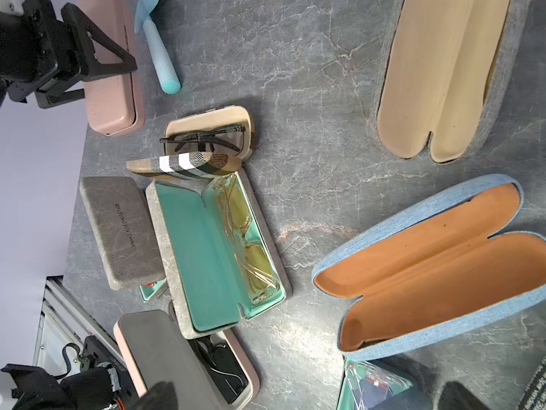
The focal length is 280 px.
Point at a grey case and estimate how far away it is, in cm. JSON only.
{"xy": [114, 202], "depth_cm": 38.0}
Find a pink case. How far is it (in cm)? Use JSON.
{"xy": [114, 102], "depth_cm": 33.4}
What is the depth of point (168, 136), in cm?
38.2
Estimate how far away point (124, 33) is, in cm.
35.7
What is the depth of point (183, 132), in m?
0.364
